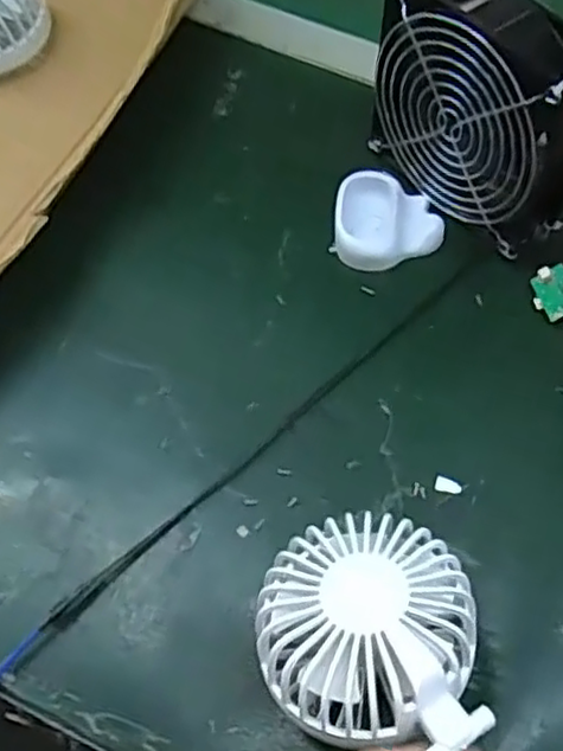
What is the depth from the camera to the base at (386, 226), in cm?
44.1
